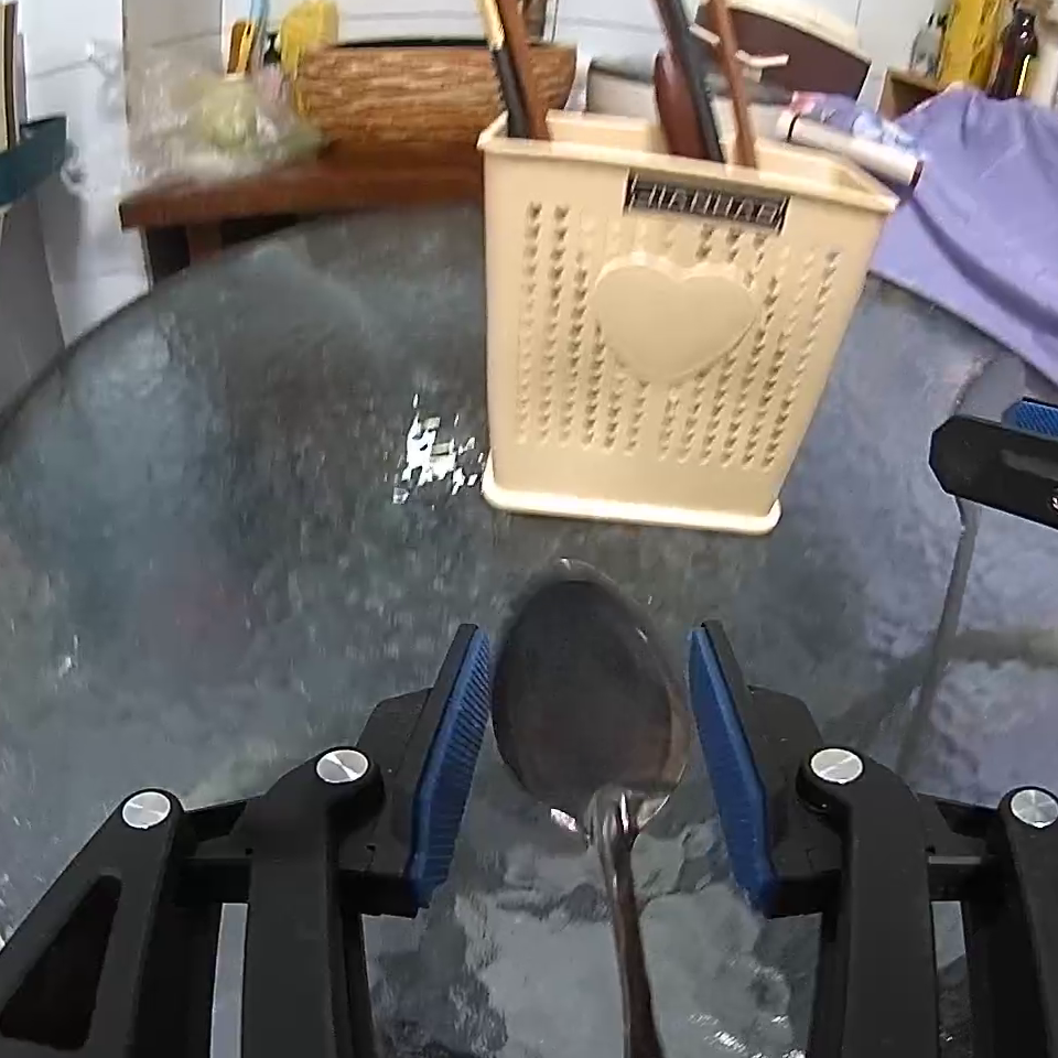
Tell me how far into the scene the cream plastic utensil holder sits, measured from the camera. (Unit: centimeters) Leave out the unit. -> 23.8
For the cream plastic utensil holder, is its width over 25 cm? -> no
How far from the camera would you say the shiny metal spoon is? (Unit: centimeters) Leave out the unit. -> 12.0
